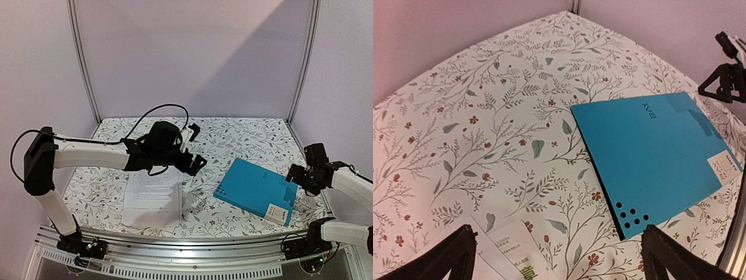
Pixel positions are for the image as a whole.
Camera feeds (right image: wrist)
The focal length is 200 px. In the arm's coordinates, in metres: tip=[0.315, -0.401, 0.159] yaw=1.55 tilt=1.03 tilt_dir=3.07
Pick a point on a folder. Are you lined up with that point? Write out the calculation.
Folder: at (652, 158)
Spot straight below the gripper: (548, 248)
Gap right in the image ≈ 0.161 m
Gap up in the image ≈ 0.127 m
Image right, in the arm's axes = (cos(yaw), sin(yaw)) = (cos(1.55), sin(1.55)) = (0.021, 1.000)
Image up, in the arm's axes = (-sin(yaw), cos(yaw)) = (-1.000, 0.021)
Move = gap right * image right + gap up * image up = 0.161 * (0.021, 1.000) + 0.127 * (-1.000, 0.021) = (-0.124, 0.164) m
Goal = tip + move = (0.315, -0.401) + (-0.124, 0.164) = (0.191, -0.237) m
Distance to move = sqrt((-0.124)^2 + 0.164^2) = 0.206 m
Lined up (within 0.02 m)? 0.206 >= 0.02, so no
